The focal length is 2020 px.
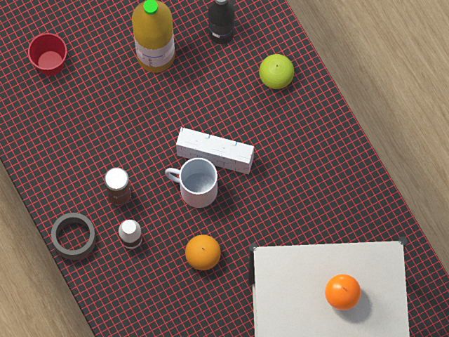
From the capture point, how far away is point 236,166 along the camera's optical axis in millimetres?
4510

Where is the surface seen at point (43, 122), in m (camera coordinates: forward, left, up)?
(4.579, 0.410, 0.104)

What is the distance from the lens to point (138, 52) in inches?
178.42

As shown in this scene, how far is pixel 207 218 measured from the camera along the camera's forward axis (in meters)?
4.514

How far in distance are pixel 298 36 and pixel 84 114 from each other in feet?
1.716

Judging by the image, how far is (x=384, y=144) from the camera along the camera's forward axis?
5.393 meters

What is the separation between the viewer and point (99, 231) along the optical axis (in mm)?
4506

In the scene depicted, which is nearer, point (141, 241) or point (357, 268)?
point (357, 268)

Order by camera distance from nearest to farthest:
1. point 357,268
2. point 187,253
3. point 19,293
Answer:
point 357,268 → point 187,253 → point 19,293

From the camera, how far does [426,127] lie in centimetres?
540.6

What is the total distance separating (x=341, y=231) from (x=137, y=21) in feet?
2.148

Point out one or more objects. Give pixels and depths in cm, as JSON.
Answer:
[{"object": "box", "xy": [215, 150], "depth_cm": 446.6}]

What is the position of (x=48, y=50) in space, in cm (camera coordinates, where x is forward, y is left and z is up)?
(462.0, 40.3, 26.9)

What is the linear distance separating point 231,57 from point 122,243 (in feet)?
1.654

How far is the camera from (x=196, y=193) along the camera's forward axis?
4411 millimetres

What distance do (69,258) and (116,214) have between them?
0.147 metres

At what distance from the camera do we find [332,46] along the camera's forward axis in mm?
5471

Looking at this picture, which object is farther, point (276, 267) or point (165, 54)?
point (165, 54)
